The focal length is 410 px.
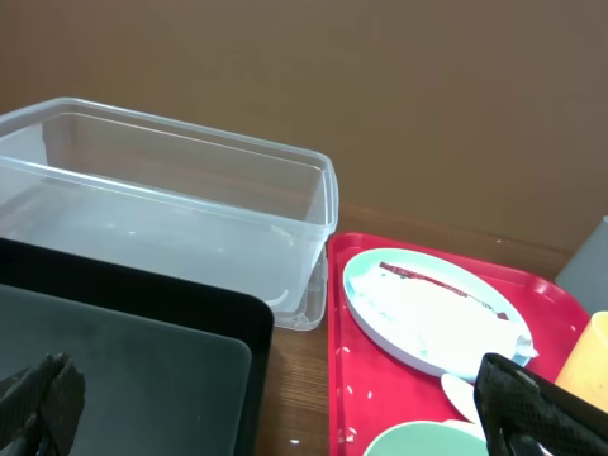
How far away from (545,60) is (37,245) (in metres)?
0.62

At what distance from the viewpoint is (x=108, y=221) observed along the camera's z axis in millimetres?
323

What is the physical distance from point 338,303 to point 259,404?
16.7 centimetres

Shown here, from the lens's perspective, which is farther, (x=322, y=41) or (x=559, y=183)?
(x=559, y=183)

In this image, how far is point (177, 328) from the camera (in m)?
0.33

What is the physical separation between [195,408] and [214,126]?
0.42m

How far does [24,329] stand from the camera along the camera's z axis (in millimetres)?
289

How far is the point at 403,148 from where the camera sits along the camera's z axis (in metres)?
0.60

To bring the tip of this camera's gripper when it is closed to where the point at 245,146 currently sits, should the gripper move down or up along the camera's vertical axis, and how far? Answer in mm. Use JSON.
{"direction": "up", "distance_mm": 126}

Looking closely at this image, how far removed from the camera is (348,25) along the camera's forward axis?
52.4 cm

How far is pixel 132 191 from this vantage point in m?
0.30

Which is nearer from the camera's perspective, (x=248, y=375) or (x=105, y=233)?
(x=248, y=375)

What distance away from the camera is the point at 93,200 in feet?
1.01

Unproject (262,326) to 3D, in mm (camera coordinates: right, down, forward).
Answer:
(-32, 76, 318)

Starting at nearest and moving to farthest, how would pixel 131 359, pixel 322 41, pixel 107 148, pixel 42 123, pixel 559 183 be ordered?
pixel 131 359 → pixel 42 123 → pixel 107 148 → pixel 322 41 → pixel 559 183

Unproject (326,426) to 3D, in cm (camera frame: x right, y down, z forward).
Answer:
(1.5, 14.0, 28.9)

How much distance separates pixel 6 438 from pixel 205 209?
0.24 meters

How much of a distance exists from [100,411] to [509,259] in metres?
0.55

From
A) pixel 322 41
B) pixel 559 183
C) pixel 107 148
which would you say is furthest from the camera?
pixel 559 183

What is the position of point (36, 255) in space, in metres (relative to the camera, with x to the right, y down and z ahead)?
(-0.211, 0.021, 0.309)

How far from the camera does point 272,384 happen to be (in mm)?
308

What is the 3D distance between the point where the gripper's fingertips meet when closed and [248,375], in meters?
0.23

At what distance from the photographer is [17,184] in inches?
11.96

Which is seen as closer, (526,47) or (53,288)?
(53,288)

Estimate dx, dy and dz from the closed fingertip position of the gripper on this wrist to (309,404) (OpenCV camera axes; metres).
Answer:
(0.011, 0.096, 0.206)

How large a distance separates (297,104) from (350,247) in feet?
0.71

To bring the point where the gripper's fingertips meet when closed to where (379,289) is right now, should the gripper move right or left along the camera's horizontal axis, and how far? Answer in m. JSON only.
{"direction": "right", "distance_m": 0.086}
